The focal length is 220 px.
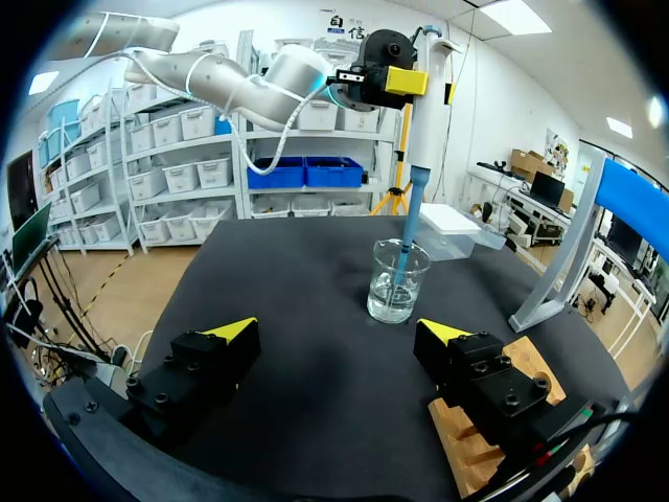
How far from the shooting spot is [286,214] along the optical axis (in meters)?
1.707

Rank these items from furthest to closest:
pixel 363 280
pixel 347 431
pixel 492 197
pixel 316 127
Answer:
1. pixel 492 197
2. pixel 316 127
3. pixel 363 280
4. pixel 347 431

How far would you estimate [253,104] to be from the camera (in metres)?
0.306

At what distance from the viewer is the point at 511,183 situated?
1488mm

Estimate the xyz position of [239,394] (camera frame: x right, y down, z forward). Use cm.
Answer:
(-9.2, 13.7, 15.4)

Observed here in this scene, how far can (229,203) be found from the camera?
1745mm

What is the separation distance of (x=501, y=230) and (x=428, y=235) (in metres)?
2.526

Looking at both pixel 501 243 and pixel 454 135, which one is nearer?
pixel 501 243

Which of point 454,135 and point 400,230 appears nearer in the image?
point 400,230

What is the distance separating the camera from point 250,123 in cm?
136.1

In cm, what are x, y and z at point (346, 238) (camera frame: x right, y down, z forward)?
(1.4, -1.3, 42.6)

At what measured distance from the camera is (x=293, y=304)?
10.53 inches

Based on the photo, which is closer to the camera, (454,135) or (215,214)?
(215,214)

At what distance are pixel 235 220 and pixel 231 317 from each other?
0.309m

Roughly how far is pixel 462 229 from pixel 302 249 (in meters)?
0.287

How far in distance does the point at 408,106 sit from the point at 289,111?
1349 millimetres

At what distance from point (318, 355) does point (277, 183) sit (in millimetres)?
1480

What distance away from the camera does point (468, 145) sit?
2.150 metres

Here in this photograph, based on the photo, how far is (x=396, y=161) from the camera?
5.010 feet

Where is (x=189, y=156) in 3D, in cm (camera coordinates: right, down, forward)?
(-145.4, -87.1, 165.6)

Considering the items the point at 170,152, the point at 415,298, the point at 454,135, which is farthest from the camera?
the point at 454,135

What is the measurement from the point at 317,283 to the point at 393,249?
120 millimetres

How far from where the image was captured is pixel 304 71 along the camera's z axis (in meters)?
0.282
